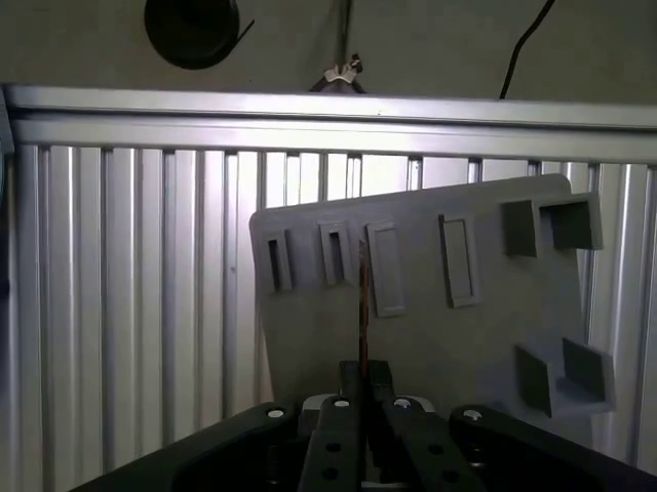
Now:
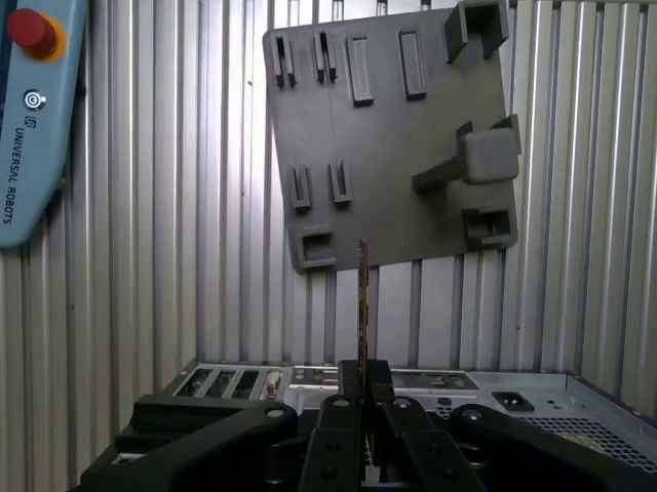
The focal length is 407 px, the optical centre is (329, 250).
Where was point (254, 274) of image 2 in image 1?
out of view
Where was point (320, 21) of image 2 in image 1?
[330, 196]
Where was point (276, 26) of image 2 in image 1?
[269, 203]
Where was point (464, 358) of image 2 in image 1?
out of view
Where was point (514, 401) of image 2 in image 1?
out of view
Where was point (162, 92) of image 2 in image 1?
[113, 287]
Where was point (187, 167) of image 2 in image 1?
[146, 386]
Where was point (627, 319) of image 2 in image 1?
out of view
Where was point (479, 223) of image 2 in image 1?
hidden
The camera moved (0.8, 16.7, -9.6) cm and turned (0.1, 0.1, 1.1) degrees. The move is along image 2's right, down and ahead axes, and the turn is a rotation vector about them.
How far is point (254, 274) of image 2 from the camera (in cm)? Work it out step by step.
Match in image 1: out of view, so can't triangulate
Depth by eye ≈ 36.9 cm
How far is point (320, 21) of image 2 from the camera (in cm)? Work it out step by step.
Match in image 1: (330, 196)
Lens distortion: small
Corrected for the turn = (330, 196) rotated by (-0.1, -0.1, -1.1) degrees = (328, 197)
Shift in y = 197 − 21 = 176 px
Pixels from centre = 197 − 250 = -53 px
Depth = (focal length × move down − pixels from centre × move ahead) ÷ shift = (407 × 16.7 − (-53) × (-9.6)) ÷ 176 = (6796.9 − 508.8) ÷ 176 = 6288.1 ÷ 176 = 35.7 cm
